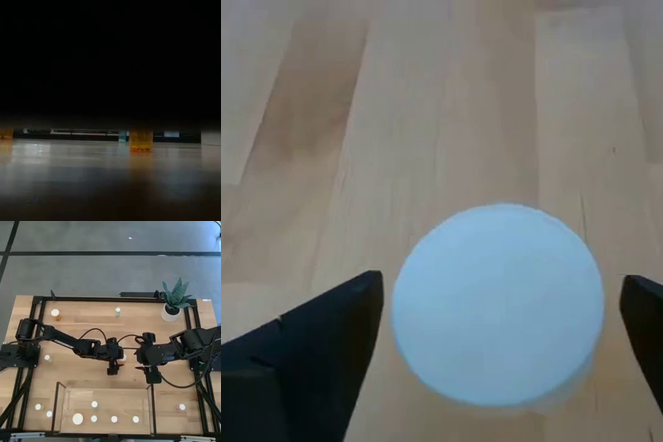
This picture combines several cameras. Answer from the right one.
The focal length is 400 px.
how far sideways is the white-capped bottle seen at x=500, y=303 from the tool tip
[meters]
0.004 m to the left
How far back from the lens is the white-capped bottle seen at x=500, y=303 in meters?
Around 0.079 m
